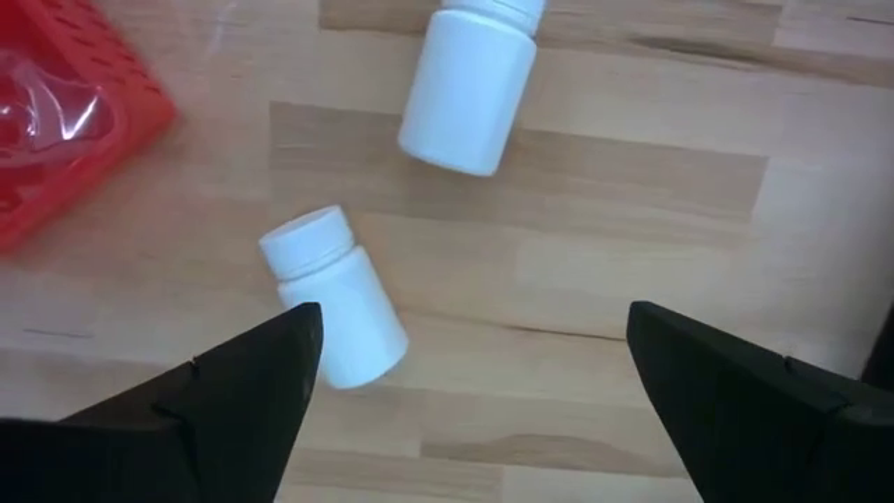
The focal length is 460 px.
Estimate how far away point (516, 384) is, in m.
0.232
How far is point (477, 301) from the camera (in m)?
0.218
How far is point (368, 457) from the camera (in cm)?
24.7
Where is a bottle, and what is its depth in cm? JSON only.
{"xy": [477, 60], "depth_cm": 15.1}
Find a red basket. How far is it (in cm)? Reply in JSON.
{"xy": [53, 30], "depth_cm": 16.0}
